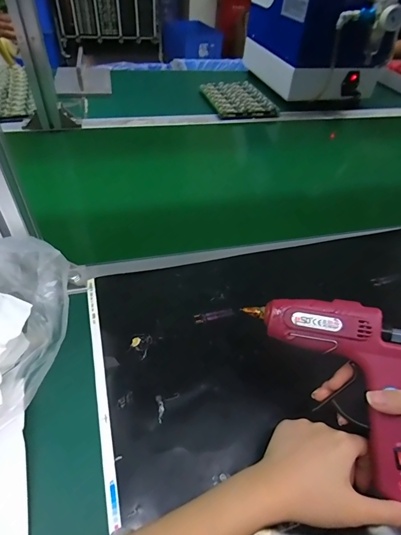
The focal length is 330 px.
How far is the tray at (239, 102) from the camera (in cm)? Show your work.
Endpoints: (199, 87), (278, 115)
Real span ≈ 21.0 cm
Apparent span = √((278 - 199)² + (115 - 87)²) = 84 px
Distance from the camera = focal length · real span / apparent span = 330 · 21.0 / 84 = 82.5 cm
